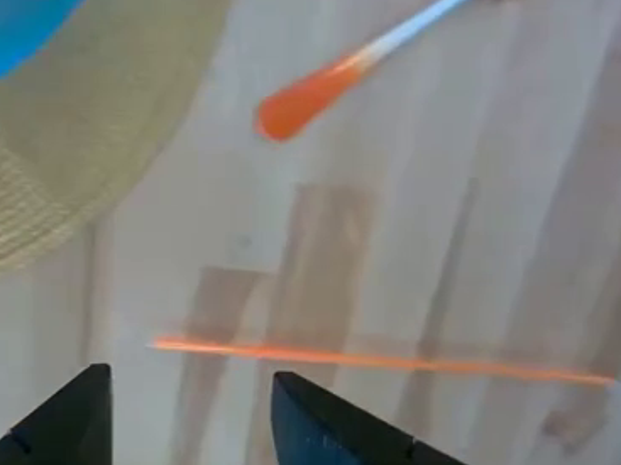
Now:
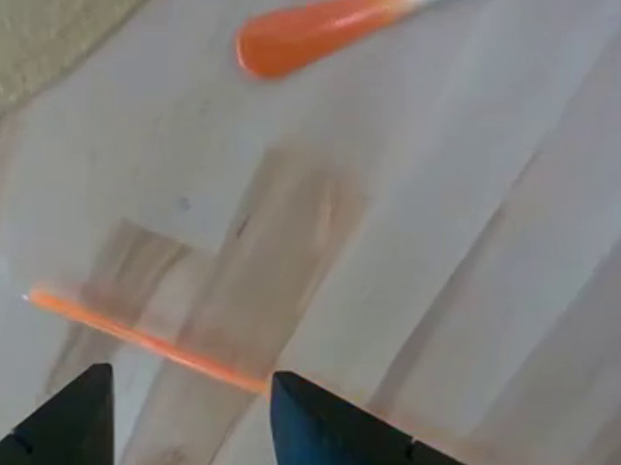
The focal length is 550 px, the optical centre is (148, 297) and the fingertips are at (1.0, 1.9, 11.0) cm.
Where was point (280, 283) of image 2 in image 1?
[331, 279]
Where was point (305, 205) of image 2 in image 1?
[333, 217]
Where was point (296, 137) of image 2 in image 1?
[315, 173]
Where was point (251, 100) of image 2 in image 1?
[275, 157]
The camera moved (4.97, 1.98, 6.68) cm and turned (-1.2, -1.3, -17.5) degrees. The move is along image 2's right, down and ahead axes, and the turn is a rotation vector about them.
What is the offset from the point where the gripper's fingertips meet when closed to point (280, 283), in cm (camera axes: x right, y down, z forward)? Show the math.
Same point in image 1: (331, 279)
Lens distortion: small
Corrected for the turn = (331, 279) rotated by (1.2, 1.3, 17.5) degrees = (343, 326)
Shift in x = 343 - 280 = 63 px
Pixels from centre = 343 - 148 = 195 px
Depth = (focal length * move right - pixels from centre * move ahead) / shift = (550 * 4.97 - 195 * 6.68) / 63 = (2733.5 - 1302.6) / 63 = 1430.9 / 63 = 22.7 cm
Right of the camera = (x - centre x) * depth / focal length = (280 - 148) * 22.7 / 550 = 5.4 cm
Down from the camera = (y - centre y) * depth / focal length = (283 - 297) * 22.7 / 550 = -0.6 cm
From the fingertips = (right, down, depth) - fingertips = (5.4, -0.6, 22.7) - (1.0, 1.9, 11.0) = (4.4, -2.5, 11.7) cm
Between the fingers? no
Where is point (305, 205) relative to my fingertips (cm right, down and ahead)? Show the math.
Same point in image 1: (333, 217)
Lens distortion: small
Corrected for the turn = (333, 217) rotated by (1.2, 1.3, 17.5) degrees = (365, 267)
Shift in y = 267 - 205 = 62 px
Pixels from centre = 267 - 297 = -30 px
Depth = (focal length * move down - pixels from centre * move ahead) / shift = (550 * 1.98 - (-30) * 6.68) / 62 = (1089 - (-200.4)) / 62 = 1289.4 / 62 = 20.8 cm
Right of the camera = (x - centre x) * depth / focal length = (305 - 148) * 20.8 / 550 = 5.9 cm
Down from the camera = (y - centre y) * depth / focal length = (205 - 297) * 20.8 / 550 = -3.5 cm
From the fingertips = (right, down, depth) - fingertips = (5.9, -3.5, 20.8) - (1.0, 1.9, 11.0) = (4.9, -5.4, 9.8) cm
Between the fingers? no
